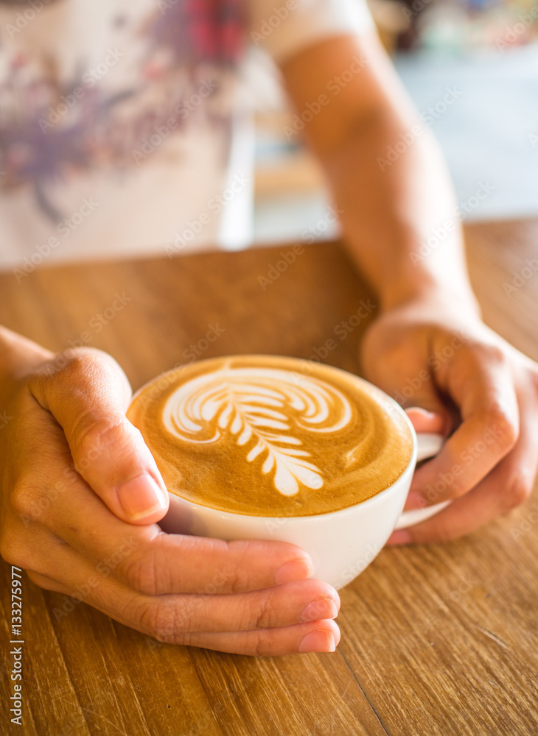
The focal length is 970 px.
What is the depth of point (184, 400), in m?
0.431
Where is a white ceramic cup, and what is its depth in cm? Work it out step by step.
Position in the image: (320, 531)
Edges: (167, 531), (444, 505)
Size in the image = √((444 − 167)² + (531 − 505)²) = 278 px
True size ≈ 10.8 cm
Distance = focal length × true size ÷ size in the image = 970 × 10.8 ÷ 278 = 37.7 cm
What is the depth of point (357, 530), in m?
0.380
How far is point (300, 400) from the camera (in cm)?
43.5
